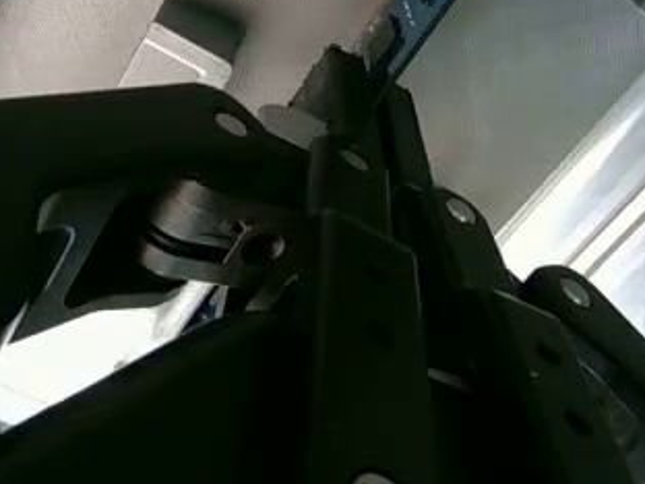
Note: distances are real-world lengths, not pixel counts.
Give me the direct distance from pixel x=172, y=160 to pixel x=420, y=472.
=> 5.1cm
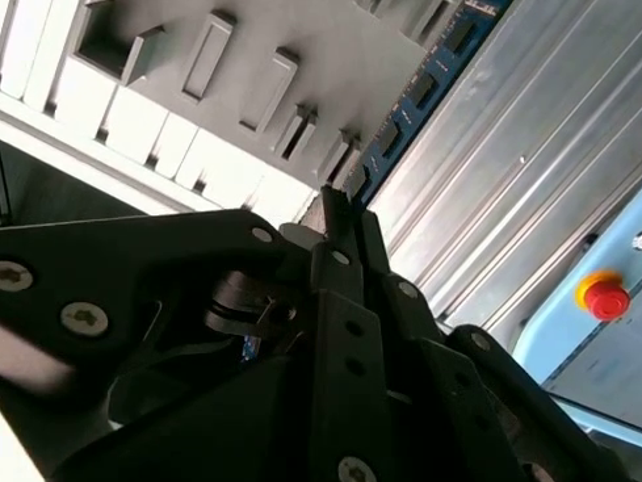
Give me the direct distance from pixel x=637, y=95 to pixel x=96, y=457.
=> 41.6cm
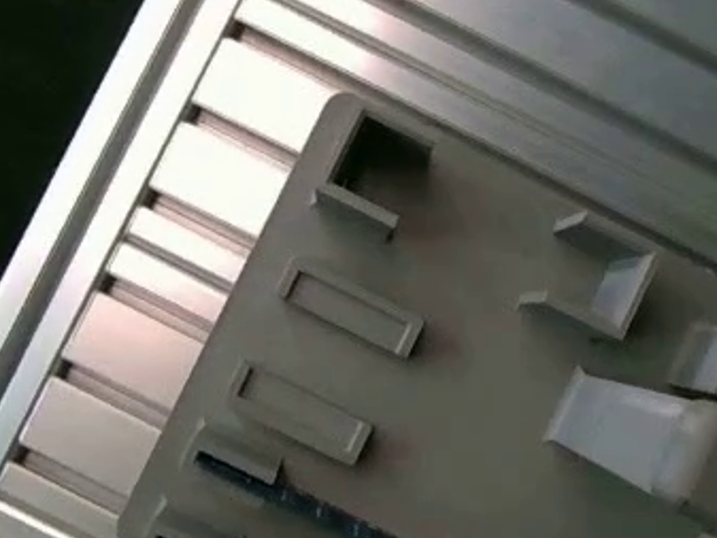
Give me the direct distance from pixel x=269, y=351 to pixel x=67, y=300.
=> 8.8cm
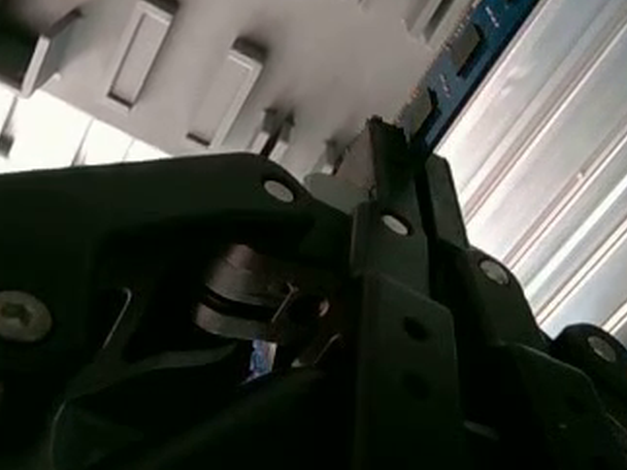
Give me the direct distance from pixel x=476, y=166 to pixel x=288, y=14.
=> 12.8cm
